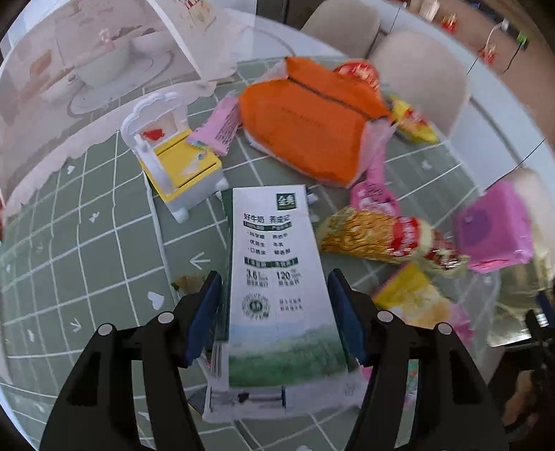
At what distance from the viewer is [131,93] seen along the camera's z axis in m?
0.229

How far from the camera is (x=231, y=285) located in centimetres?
9.9

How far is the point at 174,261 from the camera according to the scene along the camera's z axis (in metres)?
0.157

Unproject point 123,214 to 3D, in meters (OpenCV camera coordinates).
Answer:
(-0.139, -0.010, 0.162)

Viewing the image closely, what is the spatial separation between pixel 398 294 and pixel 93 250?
0.268m

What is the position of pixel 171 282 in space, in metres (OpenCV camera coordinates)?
(-0.081, 0.044, 0.148)

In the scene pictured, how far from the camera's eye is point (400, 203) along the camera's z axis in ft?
0.683

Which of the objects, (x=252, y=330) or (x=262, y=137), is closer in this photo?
(x=252, y=330)

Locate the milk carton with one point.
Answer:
(271, 251)

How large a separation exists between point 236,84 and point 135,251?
245mm

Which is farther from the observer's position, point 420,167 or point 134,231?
point 420,167

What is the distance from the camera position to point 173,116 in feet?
0.475

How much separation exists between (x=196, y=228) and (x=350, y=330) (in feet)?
0.454

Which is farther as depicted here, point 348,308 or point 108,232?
point 108,232

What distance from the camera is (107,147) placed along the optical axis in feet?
0.621

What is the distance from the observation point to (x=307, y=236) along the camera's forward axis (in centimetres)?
11.8

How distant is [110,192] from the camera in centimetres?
16.9

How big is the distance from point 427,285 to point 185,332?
6.96 inches
